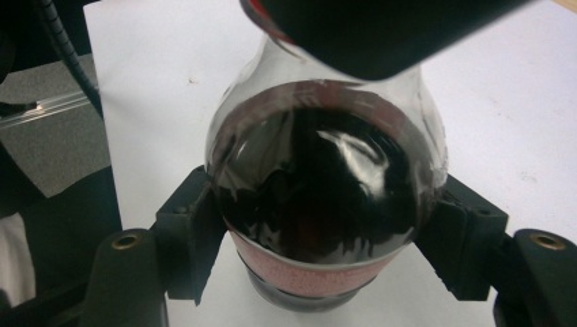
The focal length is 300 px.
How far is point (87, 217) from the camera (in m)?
0.292
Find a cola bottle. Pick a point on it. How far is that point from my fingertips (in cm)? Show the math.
Where the fingertips would meet: pixel (311, 180), depth ~ 11.2 cm
Cola bottle: pixel (327, 150), depth ~ 6.7 cm
Forward = object depth - fingertip depth = 6.7 - 11.2 = -4.5 cm
Right of the fingertips ~ 0.0 cm
Down from the fingertips ~ -0.9 cm
Distance = sqrt(forward**2 + right**2 + down**2) = sqrt((-4.5)**2 + 0.0**2 + (-0.9)**2) = 4.6 cm
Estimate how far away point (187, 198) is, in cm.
7.9
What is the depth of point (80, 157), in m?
0.907
